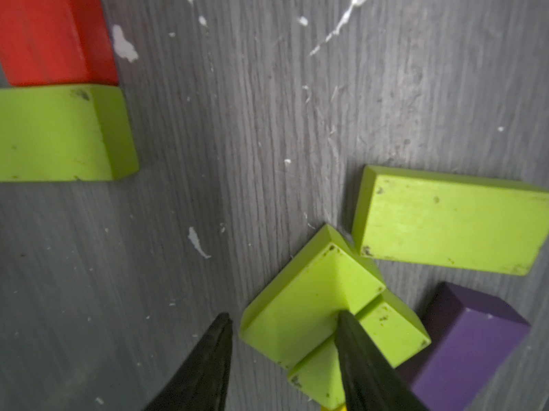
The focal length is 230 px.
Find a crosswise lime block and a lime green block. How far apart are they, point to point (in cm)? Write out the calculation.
Crosswise lime block: pixel (328, 281), depth ≈ 8.9 cm
Lime green block: pixel (49, 133), depth ≈ 7.6 cm
Difference across the image ≈ 10.7 cm
Depth difference = 8.9 − 7.6 = 1.3 cm
Distance = √(difference across the image² + depth difference²) = √(10.7² + 1.3²) = 10.8 cm
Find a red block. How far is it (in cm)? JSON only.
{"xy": [51, 40], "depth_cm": 6.8}
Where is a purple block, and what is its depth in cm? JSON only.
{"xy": [477, 328], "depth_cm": 9.2}
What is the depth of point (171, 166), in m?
0.093
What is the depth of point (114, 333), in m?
0.125
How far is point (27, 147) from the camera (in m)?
0.078
